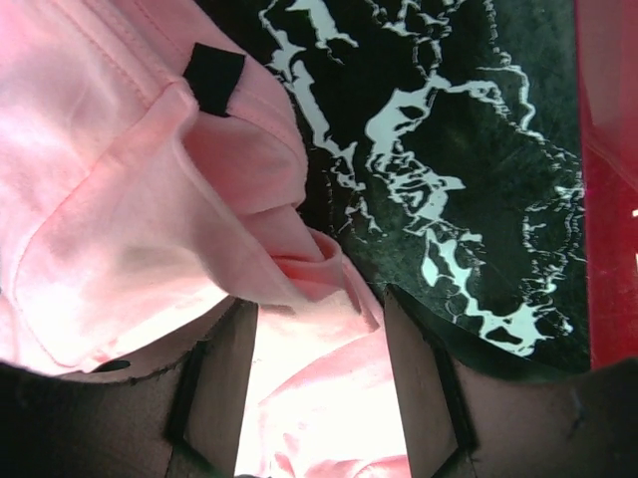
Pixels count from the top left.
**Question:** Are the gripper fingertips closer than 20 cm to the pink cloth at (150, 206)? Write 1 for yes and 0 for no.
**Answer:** 1

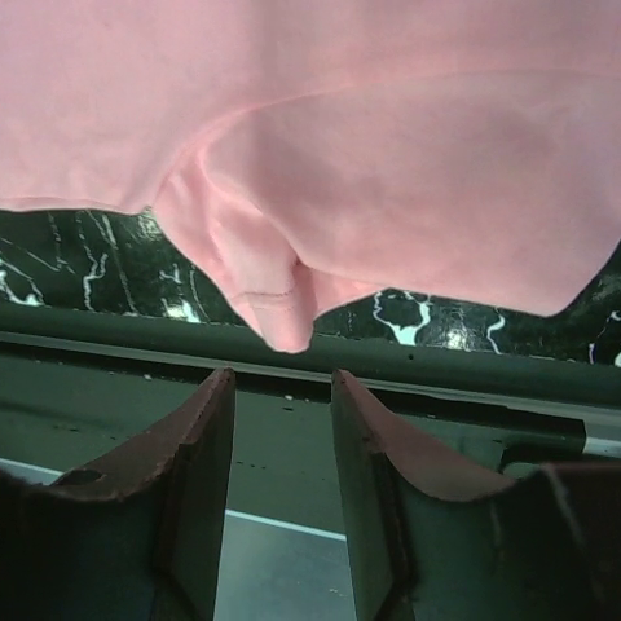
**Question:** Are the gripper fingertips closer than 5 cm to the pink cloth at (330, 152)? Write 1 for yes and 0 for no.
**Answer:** 0

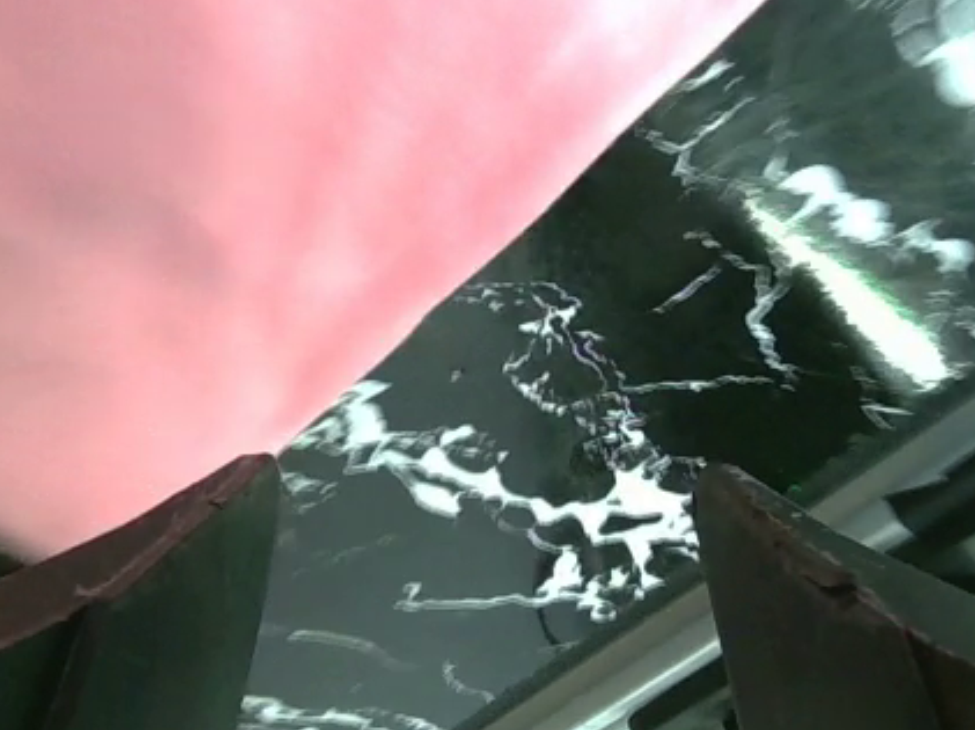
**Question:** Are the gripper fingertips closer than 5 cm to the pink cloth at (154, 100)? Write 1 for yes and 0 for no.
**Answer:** 0

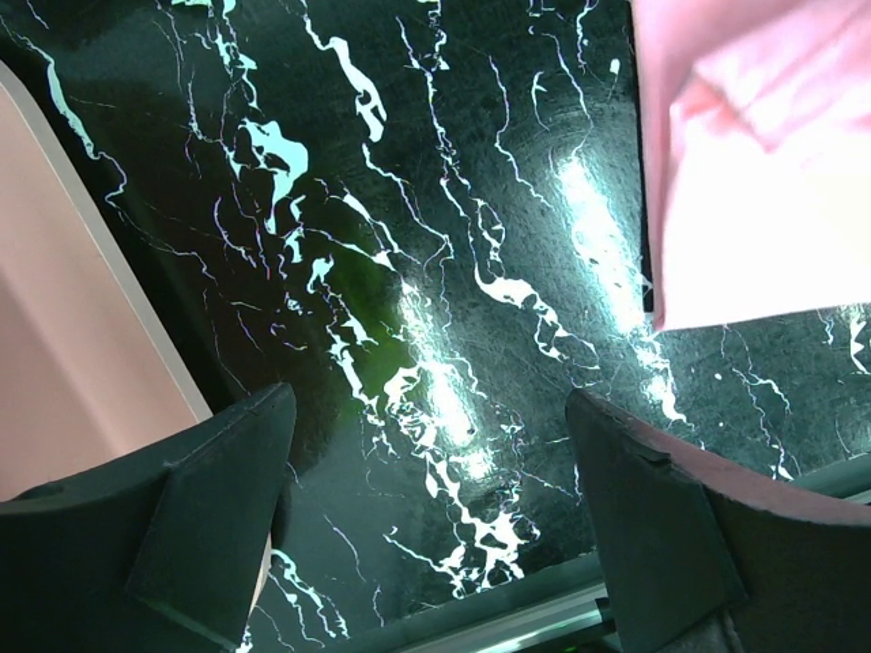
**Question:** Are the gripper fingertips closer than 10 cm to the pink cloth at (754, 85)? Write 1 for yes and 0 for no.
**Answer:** 0

